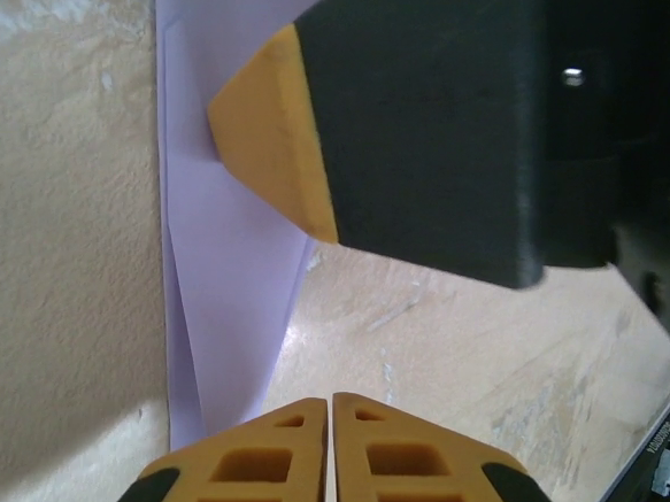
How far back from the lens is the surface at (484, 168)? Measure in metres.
Approx. 0.065 m
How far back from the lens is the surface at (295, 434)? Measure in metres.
Approx. 0.073 m
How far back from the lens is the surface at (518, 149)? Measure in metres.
Approx. 0.063 m
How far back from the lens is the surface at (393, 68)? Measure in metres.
Approx. 0.063 m
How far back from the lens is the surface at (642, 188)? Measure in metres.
Approx. 0.068 m
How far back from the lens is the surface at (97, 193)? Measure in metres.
Approx. 0.088 m
